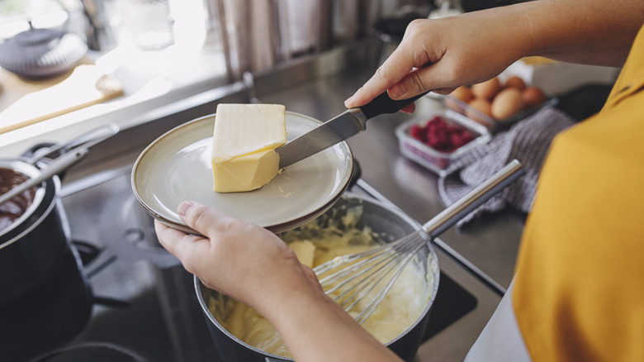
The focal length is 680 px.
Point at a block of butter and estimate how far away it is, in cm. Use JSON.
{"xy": [246, 145], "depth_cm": 59.4}
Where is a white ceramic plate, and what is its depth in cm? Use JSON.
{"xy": [261, 206], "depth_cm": 59.2}
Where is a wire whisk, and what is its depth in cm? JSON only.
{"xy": [392, 257], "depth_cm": 69.8}
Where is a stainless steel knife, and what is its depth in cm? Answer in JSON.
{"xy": [339, 129], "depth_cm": 60.4}
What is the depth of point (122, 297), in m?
0.768
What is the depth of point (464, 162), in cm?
93.8
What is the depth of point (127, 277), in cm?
79.1
